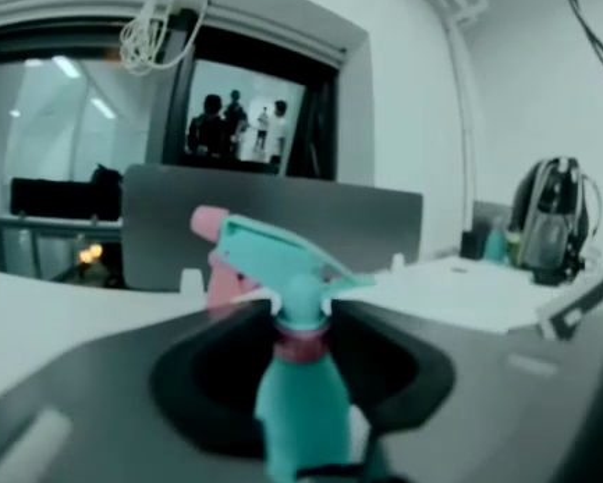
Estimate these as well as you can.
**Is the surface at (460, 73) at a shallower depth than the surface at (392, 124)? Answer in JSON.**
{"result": false}

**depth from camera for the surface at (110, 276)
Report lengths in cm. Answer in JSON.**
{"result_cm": 106}

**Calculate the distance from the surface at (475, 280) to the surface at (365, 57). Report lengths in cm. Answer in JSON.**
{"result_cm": 97}

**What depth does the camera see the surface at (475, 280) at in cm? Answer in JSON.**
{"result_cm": 52}

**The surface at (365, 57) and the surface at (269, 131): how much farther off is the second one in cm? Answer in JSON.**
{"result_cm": 40}

